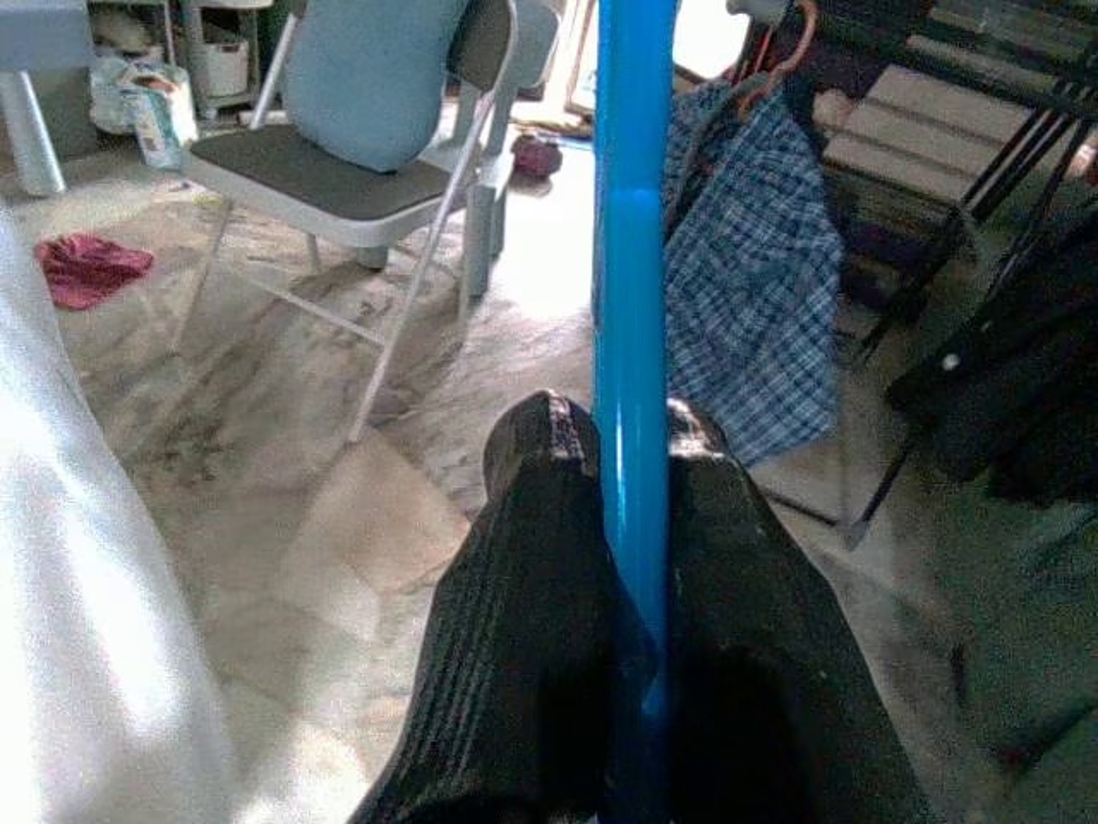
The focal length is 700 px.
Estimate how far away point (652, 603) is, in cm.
6.5
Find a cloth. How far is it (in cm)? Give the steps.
Location: (752, 249)
Edges: (747, 123), (761, 459)
Span in pixels = √((761 − 747)² + (459 − 123)²) = 336 px
Physical span ≈ 34.8 cm
Distance = focal length × physical span / span in pixels = 700 × 34.8 / 336 = 72.5 cm
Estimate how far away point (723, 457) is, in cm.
7.8
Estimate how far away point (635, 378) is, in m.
0.07
